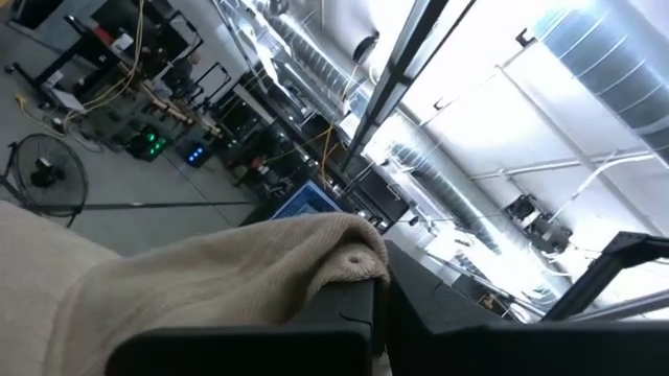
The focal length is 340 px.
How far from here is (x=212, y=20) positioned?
5482mm

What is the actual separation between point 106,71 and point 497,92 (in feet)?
15.068

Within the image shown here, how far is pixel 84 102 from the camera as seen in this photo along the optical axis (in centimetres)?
430.4

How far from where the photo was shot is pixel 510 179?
380.9 centimetres

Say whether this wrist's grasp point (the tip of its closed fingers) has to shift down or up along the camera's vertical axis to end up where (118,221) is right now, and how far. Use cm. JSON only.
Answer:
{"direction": "down", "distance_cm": 27.6}

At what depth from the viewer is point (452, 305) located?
0.063 m

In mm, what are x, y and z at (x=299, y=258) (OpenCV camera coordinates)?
(-11, 19, 94)

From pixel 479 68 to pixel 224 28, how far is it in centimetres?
444.7

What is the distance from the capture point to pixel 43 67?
4.195 metres

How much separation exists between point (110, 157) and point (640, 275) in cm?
583.8

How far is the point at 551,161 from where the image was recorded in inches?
120.91

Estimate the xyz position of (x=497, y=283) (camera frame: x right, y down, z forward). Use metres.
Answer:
(2.318, 1.337, 4.880)

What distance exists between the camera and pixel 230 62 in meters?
5.700

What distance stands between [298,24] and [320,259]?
16.024 ft

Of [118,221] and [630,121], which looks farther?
[118,221]

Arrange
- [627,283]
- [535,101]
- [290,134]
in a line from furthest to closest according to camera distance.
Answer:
[290,134] > [627,283] > [535,101]

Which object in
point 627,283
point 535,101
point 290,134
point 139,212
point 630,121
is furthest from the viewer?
point 290,134

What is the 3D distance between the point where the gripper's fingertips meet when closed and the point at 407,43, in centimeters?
177.9

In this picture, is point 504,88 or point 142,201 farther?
point 142,201

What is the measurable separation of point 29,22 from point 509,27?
4.991 meters

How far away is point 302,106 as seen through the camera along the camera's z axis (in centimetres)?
565.9

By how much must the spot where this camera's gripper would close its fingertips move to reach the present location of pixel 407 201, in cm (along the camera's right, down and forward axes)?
(109.8, 13.3, 526.4)

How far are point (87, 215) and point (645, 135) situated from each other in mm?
3879

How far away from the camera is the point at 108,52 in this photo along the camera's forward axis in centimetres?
410.9

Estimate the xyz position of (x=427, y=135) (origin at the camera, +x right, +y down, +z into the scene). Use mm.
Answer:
(1196, -750, 4508)

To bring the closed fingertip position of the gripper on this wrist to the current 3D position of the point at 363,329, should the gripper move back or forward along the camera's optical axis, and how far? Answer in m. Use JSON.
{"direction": "back", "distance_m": 0.073}

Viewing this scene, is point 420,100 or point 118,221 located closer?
point 118,221
